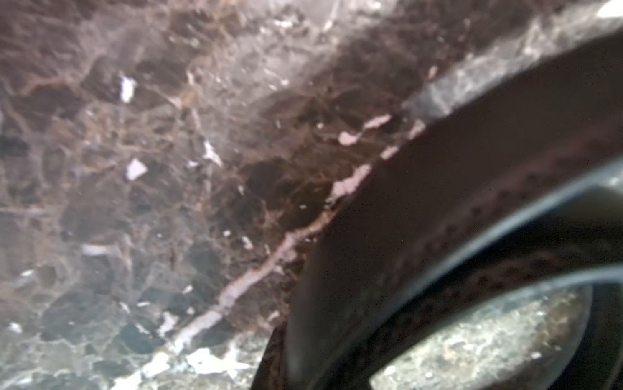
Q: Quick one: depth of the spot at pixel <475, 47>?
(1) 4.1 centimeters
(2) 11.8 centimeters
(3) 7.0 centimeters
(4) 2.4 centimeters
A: 3
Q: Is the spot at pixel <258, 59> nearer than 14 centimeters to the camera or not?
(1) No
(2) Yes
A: 2
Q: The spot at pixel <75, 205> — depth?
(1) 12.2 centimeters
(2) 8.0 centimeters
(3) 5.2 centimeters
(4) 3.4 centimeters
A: 2
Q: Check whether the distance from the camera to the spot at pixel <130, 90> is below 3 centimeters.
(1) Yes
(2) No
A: 2
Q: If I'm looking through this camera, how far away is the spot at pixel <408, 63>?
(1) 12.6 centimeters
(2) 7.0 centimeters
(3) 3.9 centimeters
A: 2
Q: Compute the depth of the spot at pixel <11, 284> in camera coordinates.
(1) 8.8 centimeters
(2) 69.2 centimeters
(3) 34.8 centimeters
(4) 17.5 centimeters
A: 1
